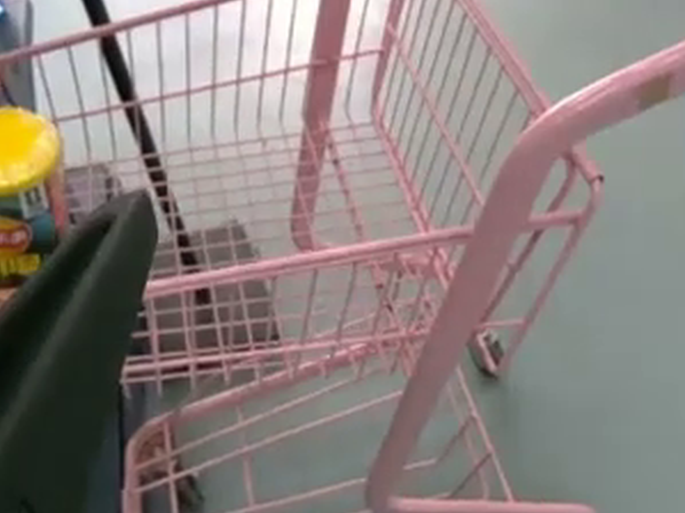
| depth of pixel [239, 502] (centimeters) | 112.9 |
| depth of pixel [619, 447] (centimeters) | 119.1 |
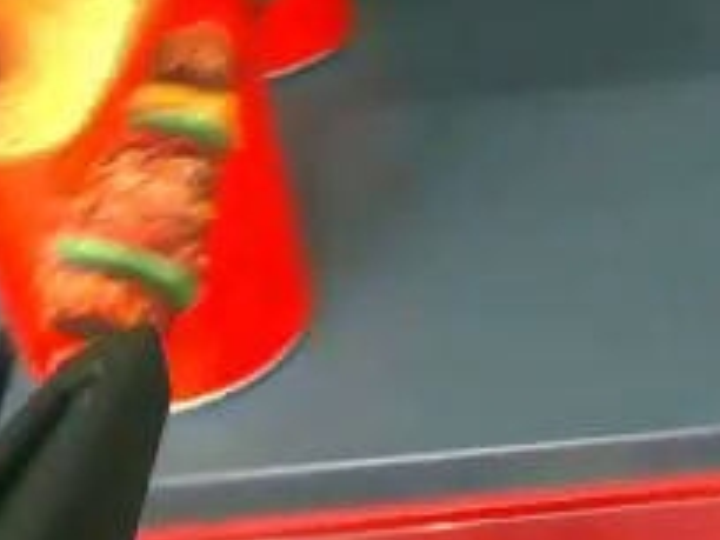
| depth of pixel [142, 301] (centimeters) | 23.3 |
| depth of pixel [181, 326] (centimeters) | 23.8 |
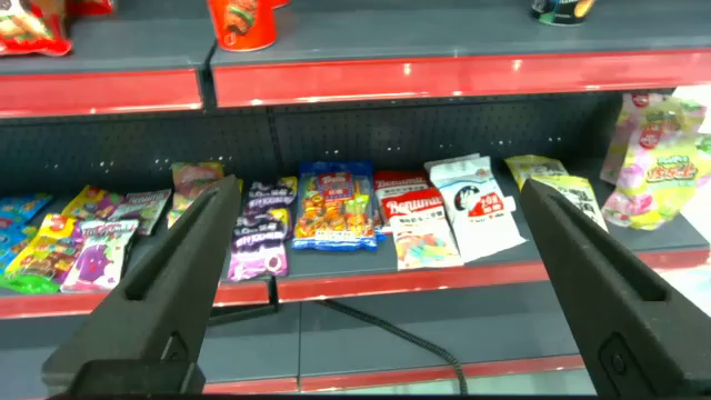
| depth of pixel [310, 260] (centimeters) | 69.3 |
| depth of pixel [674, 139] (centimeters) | 67.1 |
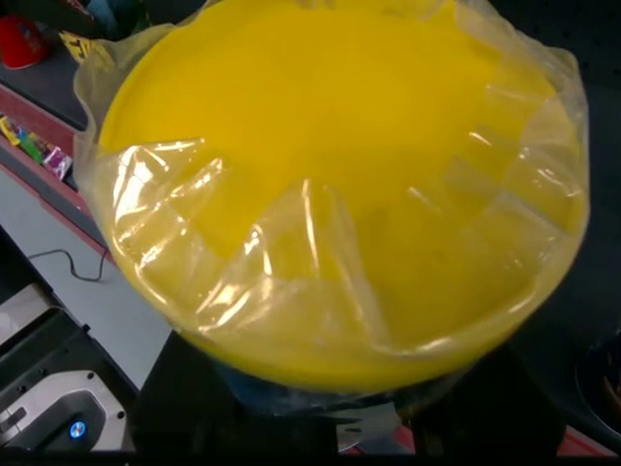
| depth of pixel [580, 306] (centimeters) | 28.5 |
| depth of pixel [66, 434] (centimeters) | 42.0 |
